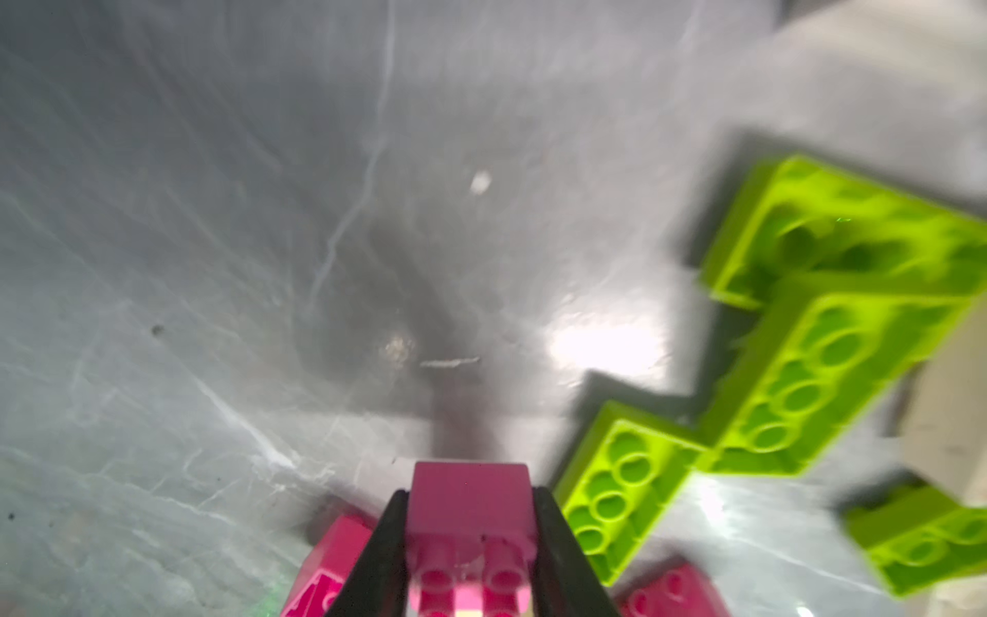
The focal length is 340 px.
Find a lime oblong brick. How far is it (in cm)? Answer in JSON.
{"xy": [635, 457], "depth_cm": 11.0}
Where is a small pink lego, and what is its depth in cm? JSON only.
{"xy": [327, 566], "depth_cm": 11.3}
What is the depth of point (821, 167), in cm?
7.9
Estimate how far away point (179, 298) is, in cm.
10.4
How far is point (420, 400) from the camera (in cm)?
11.5
